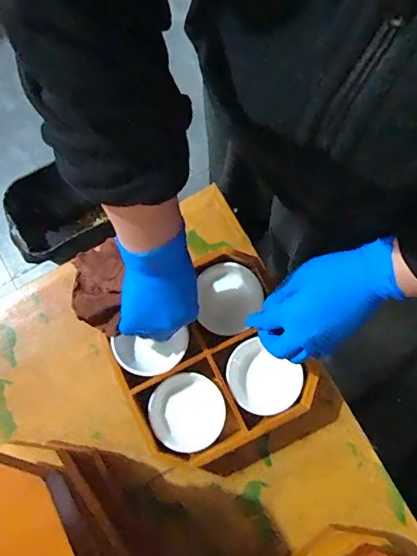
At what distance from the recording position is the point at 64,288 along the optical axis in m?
0.572

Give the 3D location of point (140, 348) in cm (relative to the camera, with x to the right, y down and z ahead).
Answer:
(-8.1, 8.5, 52.8)

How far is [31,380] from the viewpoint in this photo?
0.550 m

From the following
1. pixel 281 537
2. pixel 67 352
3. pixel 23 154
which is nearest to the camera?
pixel 281 537

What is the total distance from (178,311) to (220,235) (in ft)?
0.571

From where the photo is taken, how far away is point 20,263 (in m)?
1.298

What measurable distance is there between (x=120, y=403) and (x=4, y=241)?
99.1 centimetres

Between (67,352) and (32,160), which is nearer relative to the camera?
(67,352)

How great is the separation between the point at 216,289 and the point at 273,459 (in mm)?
214

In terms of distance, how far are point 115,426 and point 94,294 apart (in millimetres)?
182

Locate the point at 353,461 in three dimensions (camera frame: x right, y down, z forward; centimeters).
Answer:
(17.1, 21.7, 52.3)

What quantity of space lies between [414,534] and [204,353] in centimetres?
31.1

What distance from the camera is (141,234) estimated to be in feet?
1.238

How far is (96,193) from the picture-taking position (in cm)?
31.0

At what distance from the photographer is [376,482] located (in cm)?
51.4

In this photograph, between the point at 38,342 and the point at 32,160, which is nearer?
the point at 38,342

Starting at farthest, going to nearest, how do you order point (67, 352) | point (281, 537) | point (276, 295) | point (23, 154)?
1. point (23, 154)
2. point (67, 352)
3. point (281, 537)
4. point (276, 295)

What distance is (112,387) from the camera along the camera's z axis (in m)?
0.543

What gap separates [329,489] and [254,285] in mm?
253

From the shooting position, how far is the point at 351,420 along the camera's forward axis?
53.3 cm

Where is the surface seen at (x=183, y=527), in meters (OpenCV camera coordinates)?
(-0.029, 0.283, 0.501)

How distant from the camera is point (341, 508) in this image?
1.664 ft

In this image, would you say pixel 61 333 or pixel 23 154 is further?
pixel 23 154
